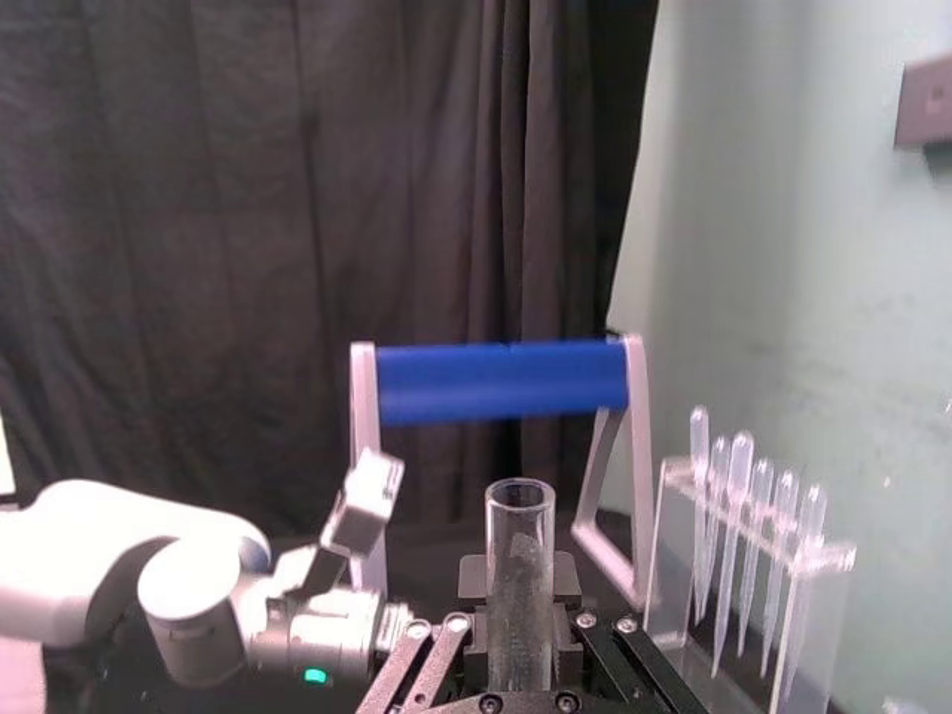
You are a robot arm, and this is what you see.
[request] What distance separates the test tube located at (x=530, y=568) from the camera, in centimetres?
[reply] 14.6 centimetres.
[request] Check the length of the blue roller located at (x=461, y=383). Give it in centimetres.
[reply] 25.6 centimetres.
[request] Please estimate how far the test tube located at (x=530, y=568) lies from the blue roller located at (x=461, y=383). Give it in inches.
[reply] 16.5 inches.
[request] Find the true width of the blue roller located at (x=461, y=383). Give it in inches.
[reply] 2.9 inches.
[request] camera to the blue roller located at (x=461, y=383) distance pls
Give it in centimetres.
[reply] 56.3 centimetres.
